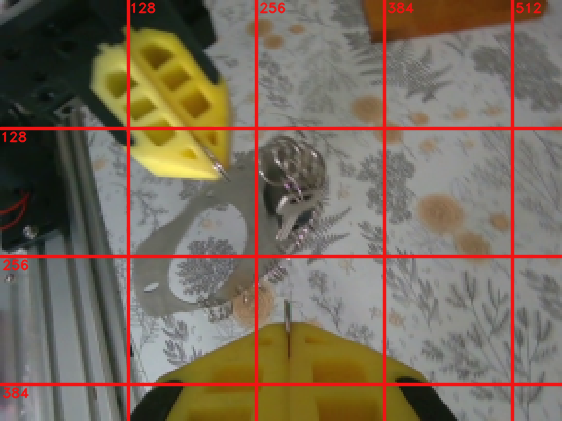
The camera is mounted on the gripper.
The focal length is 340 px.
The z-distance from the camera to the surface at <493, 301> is 11.2 in.
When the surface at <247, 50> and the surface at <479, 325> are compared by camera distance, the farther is the surface at <247, 50>.
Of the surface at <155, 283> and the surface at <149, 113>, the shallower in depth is the surface at <149, 113>.
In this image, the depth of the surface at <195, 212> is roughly 14.2 in.
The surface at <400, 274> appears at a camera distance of 11.9 in.
